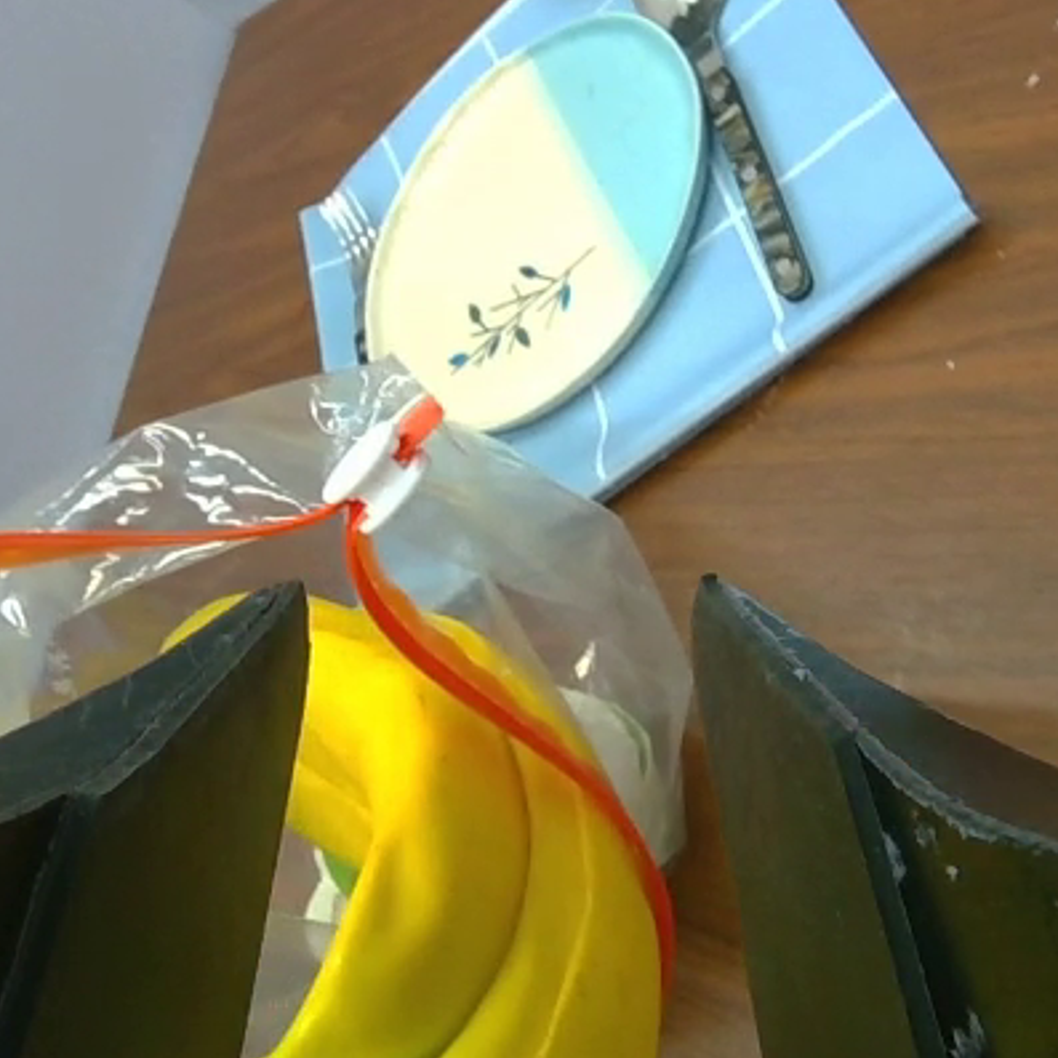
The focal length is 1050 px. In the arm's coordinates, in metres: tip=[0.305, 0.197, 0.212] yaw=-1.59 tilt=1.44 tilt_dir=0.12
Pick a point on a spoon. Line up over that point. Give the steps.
Spoon: at (699, 35)
Going straight down, the gripper lands at: (1031, 804)
Gap right in the picture ≈ -0.052 m
Gap up in the picture ≈ 0.318 m
Picture right, in the arm's axes = (cos(yaw), sin(yaw)) = (cos(-1.59), sin(-1.59)) = (-0.019, -1.000)
Picture up, in the arm's axes = (-sin(yaw), cos(yaw)) = (1.000, -0.019)
Move = gap right * picture right + gap up * picture up = -0.052 * (-0.019, -1.000) + 0.318 * (1.000, -0.019) = (0.319, 0.046) m
Goal = tip + move = (0.305, 0.197) + (0.319, 0.046) = (0.624, 0.243) m
Distance to move = sqrt(0.319^2 + 0.046^2) = 0.322 m
Lined up before the move (within 0.02 m)? 0.322 >= 0.02, so no
